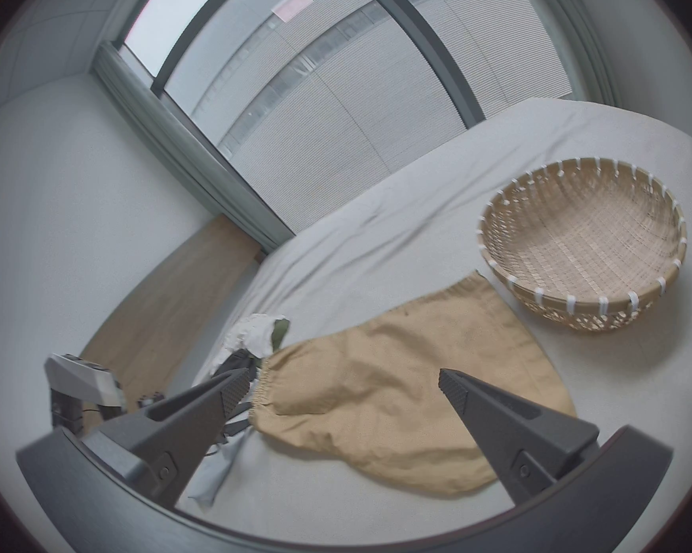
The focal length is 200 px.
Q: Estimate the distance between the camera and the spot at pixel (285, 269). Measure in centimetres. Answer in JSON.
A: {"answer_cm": 94.3}
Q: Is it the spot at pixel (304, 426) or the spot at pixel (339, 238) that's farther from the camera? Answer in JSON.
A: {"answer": "spot at pixel (339, 238)"}
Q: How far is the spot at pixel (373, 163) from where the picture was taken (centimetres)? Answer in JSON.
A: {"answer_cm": 110.0}
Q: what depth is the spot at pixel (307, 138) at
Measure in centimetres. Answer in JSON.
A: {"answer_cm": 105.5}
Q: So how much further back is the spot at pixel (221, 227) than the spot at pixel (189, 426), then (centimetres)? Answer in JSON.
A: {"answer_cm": 119.6}
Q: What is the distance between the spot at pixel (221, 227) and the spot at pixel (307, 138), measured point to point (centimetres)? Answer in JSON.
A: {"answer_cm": 81.4}
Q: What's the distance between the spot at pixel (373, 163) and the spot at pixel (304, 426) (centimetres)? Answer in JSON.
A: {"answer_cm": 124.1}
